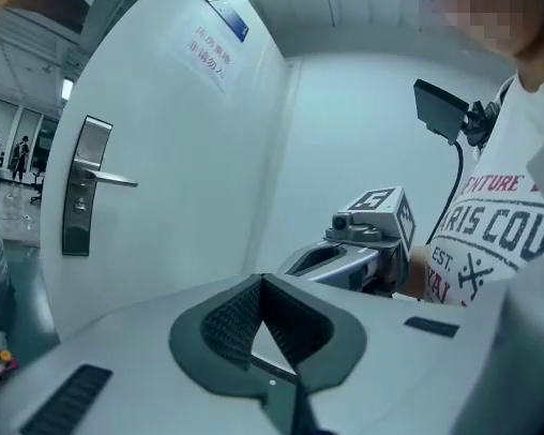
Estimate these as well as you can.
Input: Does the metal handle at (111, 179) or the paper notice at (209, 57) sit farther from the camera?
Output: The paper notice
Input: The paper notice at (209, 57) is how far from point (387, 109), in millimetres?
Output: 926 mm
Input: Could you estimate how far point (344, 98) is from the camera, in millimetres?
Output: 762 mm
